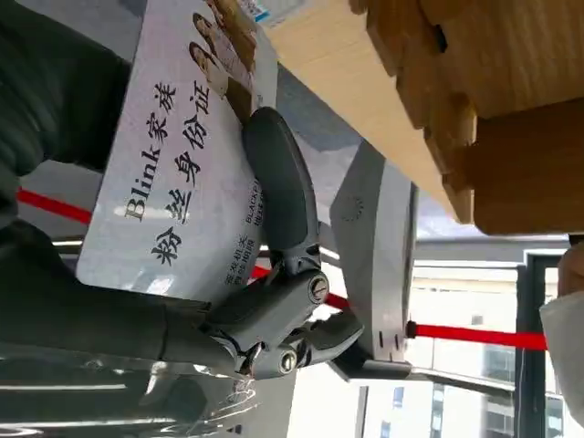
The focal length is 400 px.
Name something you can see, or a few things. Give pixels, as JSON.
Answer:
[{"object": "card", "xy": [180, 174]}]

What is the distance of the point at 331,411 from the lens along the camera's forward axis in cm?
321.4

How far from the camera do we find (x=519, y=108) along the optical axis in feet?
0.593

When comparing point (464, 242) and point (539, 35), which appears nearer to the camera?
point (539, 35)

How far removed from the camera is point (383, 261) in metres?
1.302

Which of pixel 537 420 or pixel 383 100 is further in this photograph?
pixel 537 420

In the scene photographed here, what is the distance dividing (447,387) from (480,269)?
1.039 metres

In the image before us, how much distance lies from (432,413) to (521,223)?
3.659 metres

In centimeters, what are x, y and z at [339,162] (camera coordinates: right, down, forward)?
(26.9, -31.6, 222.4)

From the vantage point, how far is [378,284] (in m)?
1.253

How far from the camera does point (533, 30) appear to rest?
0.154 meters

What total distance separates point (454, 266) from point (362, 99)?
352.4 centimetres

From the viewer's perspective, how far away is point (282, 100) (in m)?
1.731

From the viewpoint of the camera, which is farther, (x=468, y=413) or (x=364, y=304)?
(x=468, y=413)

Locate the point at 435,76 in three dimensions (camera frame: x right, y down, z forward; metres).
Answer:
(0.062, -0.061, 0.169)

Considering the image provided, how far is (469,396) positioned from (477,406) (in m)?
0.089

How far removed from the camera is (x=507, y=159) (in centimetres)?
17.8

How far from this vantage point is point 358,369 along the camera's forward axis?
1068mm
